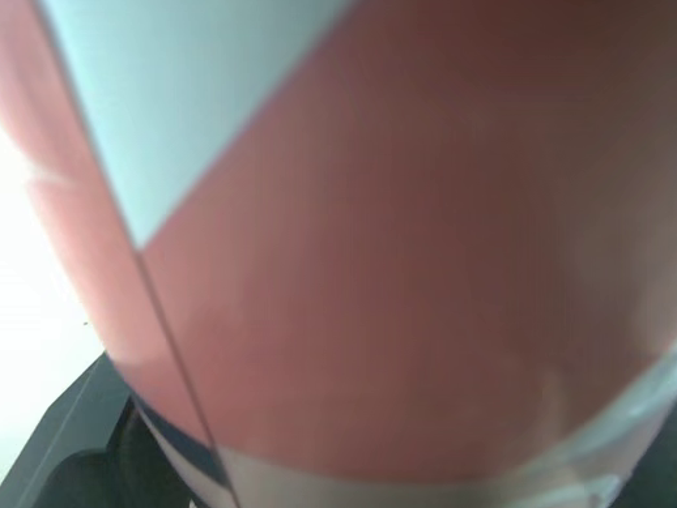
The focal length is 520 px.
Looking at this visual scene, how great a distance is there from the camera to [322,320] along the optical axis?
0.154ft

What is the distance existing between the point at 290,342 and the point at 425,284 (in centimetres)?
1.4

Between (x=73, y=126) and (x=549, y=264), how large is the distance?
0.043m

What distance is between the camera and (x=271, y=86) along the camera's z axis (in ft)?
0.128

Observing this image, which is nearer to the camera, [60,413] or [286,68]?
[286,68]

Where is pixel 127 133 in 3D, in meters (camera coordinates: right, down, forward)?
(-0.018, -0.010, 0.043)

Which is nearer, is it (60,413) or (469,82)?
(469,82)

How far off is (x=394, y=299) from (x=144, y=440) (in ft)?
0.129

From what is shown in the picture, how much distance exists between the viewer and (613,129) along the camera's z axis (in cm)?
4.0

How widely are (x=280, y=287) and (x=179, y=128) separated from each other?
0.052 feet

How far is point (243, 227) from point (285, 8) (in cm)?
1.7

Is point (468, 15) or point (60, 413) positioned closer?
point (468, 15)

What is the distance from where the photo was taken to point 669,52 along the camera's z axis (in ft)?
0.127

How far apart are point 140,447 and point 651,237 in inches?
2.39

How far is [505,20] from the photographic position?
37mm

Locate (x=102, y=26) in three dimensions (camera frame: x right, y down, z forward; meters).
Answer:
(-0.018, -0.017, 0.039)

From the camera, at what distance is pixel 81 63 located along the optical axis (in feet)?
0.135

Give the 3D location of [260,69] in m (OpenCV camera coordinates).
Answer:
(-0.006, -0.014, 0.038)

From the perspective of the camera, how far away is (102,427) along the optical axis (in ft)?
0.194

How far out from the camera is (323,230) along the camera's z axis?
0.141 ft

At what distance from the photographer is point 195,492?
6.3 centimetres
